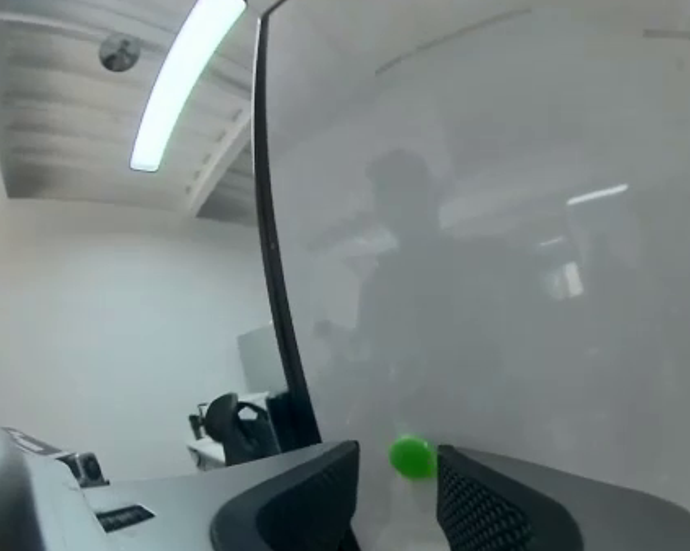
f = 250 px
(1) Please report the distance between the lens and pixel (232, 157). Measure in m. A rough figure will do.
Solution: 2.06 metres
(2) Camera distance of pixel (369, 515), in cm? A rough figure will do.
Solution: 14 centimetres
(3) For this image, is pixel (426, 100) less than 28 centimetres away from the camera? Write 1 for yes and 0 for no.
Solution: 1
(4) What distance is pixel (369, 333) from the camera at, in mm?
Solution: 163 millimetres
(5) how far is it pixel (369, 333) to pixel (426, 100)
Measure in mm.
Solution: 171 millimetres
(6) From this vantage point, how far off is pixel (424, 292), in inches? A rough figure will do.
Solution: 6 inches
